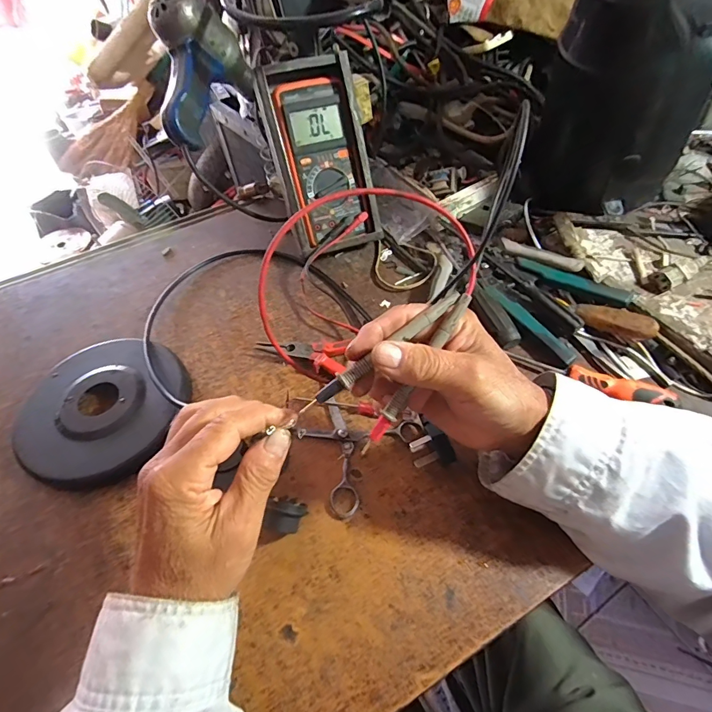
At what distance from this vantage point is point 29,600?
0.31m

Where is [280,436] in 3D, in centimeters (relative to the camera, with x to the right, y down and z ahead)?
(-4.6, 4.9, 24.9)

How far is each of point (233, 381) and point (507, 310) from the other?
1.002 feet

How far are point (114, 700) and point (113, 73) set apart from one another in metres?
1.73

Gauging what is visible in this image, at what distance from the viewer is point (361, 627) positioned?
11.60 inches

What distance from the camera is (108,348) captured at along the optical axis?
432mm

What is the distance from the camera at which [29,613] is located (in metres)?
0.30

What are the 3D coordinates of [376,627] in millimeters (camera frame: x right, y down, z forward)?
(15, 198, 295)

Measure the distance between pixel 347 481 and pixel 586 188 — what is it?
462 millimetres

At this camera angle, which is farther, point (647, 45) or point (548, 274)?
point (548, 274)

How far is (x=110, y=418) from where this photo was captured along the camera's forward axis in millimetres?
383

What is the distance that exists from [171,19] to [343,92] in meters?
0.18

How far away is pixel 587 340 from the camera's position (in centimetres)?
43.4

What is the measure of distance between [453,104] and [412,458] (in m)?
0.49

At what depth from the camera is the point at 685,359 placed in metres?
0.40

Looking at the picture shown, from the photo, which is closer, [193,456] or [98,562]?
[193,456]

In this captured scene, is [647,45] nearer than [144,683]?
No

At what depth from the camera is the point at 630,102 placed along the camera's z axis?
0.40 metres

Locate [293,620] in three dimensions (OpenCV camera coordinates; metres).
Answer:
(-0.046, 0.195, 0.300)

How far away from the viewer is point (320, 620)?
0.30m

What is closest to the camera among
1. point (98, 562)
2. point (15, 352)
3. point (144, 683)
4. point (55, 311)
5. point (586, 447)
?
point (144, 683)

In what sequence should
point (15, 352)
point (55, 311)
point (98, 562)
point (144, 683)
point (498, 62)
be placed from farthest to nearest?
point (498, 62)
point (55, 311)
point (15, 352)
point (98, 562)
point (144, 683)

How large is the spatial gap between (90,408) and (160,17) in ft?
1.31
